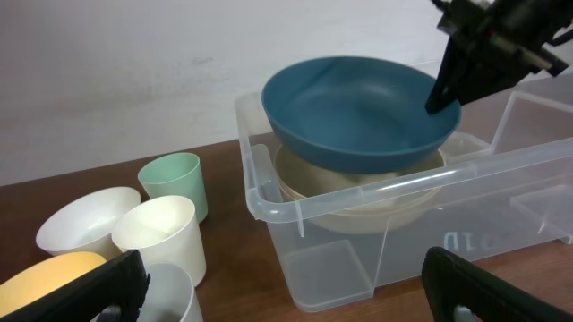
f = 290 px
[request] Should a centred tool travel away from or towards the right side of the frame to grab the container @ column 496, row 211?
A. away from
B. towards
[reply] B
[request] From which side should air be blown at the container @ column 496, row 211 to move it toward the photo's middle, left or right?
A. right
B. left
[reply] A
[request] Swinging the camera to the right, is the white round bowl @ column 74, row 231 lost from view later or earlier than the middle of the current shot?
A. earlier
B. later
[reply] A
